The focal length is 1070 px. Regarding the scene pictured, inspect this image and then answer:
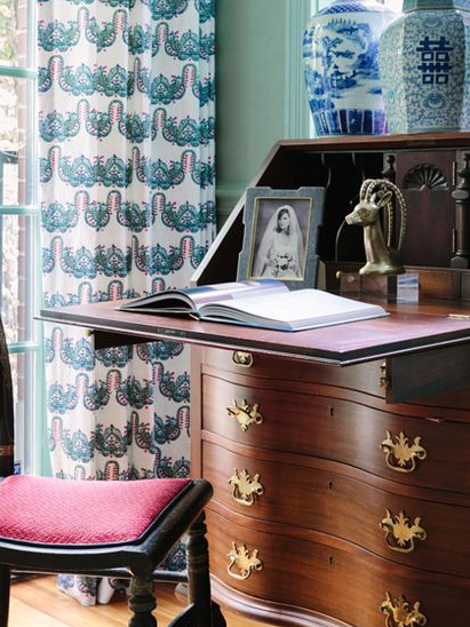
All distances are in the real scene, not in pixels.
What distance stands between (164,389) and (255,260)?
712 mm

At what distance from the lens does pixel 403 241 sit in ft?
7.72

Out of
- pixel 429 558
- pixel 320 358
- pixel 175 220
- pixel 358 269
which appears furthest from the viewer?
pixel 175 220

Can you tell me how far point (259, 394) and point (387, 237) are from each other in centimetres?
41

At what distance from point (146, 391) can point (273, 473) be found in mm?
724

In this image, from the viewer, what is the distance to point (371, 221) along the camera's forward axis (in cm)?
212

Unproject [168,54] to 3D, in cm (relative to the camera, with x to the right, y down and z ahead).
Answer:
(-17, -68, 279)

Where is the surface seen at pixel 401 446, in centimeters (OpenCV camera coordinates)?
(30, 24, 194)

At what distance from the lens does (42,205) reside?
2.79 metres

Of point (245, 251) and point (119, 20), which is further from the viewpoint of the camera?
point (119, 20)

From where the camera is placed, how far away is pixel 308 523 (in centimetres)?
213

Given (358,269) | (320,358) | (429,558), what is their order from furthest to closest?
(358,269) → (429,558) → (320,358)

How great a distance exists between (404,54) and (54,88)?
40.6 inches

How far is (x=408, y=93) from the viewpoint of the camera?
2133 mm

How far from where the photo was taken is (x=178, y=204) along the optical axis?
2.82m

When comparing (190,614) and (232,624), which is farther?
(232,624)

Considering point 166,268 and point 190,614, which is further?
point 166,268

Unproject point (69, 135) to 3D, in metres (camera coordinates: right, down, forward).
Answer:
(-0.43, -0.46, 2.75)

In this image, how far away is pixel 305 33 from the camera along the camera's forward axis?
2.39 metres

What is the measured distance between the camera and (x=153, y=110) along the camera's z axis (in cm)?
279

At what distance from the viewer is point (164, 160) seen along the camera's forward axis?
9.19 feet

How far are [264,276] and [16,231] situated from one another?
3.26 ft

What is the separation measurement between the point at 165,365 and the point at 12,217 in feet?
1.95
